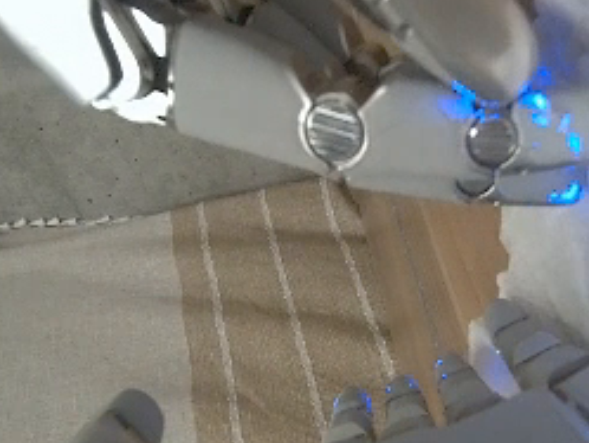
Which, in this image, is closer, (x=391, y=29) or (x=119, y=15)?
(x=391, y=29)

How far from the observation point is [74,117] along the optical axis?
36.61 inches

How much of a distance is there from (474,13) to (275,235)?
33.29 inches

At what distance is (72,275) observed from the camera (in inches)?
37.95

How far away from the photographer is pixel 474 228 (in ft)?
0.889

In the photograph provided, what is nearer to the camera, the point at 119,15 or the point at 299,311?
the point at 119,15

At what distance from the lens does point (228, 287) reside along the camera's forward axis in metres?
0.876

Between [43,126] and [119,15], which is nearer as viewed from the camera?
[119,15]

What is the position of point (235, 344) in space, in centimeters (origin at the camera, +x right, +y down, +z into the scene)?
(-8.3, 17.1, 79.5)

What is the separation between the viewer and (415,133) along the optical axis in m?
0.111

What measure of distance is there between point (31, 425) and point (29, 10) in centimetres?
77.2

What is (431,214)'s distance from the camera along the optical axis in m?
0.371

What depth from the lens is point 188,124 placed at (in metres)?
0.126

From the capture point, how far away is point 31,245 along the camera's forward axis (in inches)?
40.80

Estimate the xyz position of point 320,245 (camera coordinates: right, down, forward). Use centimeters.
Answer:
(4.9, 4.0, 90.2)

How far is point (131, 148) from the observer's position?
0.972 metres

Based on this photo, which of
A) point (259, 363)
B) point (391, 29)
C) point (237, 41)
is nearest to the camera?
point (391, 29)

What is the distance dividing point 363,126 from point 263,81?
23mm

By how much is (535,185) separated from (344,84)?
46 mm

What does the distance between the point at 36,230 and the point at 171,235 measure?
262 millimetres

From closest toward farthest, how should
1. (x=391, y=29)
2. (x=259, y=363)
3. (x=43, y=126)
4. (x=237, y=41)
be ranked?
(x=391, y=29) → (x=237, y=41) → (x=259, y=363) → (x=43, y=126)

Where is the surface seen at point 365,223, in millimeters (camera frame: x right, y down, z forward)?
(121, 7, 867)

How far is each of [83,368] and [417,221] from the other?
603 mm
